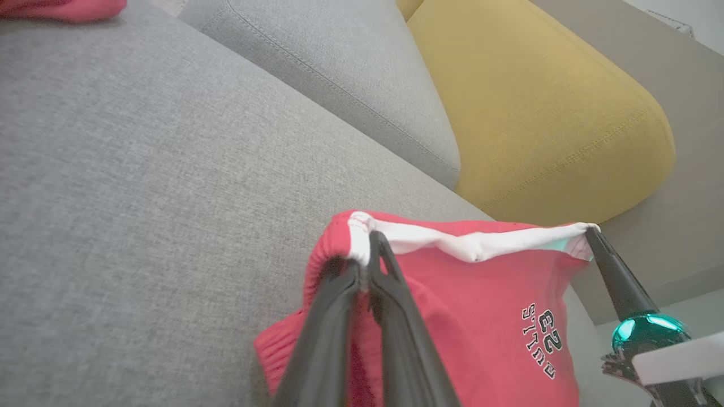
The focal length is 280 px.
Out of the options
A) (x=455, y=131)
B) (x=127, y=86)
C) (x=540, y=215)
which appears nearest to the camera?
(x=127, y=86)

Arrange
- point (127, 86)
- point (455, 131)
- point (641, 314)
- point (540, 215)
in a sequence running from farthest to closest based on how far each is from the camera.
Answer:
point (455, 131), point (540, 215), point (641, 314), point (127, 86)

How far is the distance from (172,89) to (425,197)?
23.5cm

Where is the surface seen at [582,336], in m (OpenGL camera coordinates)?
(0.343, -0.189, -0.416)

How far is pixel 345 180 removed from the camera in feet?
0.71

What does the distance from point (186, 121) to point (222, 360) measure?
0.12 metres

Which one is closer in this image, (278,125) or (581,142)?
(278,125)

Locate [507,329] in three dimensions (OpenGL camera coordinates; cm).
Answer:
(11.1, -8.7, -20.7)

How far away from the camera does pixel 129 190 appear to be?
0.368ft

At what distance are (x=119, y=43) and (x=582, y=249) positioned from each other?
397 millimetres

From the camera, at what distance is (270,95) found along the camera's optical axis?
0.724 feet

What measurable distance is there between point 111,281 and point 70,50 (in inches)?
5.00

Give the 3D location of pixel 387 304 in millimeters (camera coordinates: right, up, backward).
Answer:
(7, -24, -74)

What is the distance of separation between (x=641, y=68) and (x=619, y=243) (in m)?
0.52

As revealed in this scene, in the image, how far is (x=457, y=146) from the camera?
2.160 feet

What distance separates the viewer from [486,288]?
201 millimetres

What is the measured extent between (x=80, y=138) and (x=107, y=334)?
83mm

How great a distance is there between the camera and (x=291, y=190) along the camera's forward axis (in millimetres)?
171

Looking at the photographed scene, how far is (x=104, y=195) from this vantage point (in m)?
0.11

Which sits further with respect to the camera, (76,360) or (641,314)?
(641,314)

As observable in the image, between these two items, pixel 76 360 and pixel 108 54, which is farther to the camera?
pixel 108 54

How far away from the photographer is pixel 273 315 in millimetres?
124

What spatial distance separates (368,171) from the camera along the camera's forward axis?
24.9 cm
